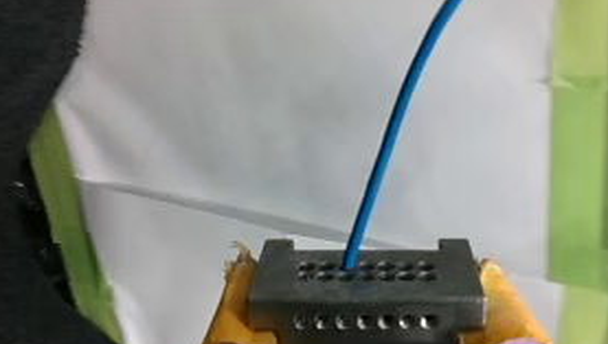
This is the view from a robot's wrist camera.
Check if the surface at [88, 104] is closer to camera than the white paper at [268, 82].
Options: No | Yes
No

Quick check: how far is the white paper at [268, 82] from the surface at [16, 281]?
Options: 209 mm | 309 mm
309 mm

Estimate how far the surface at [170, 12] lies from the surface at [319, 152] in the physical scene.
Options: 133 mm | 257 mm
133 mm

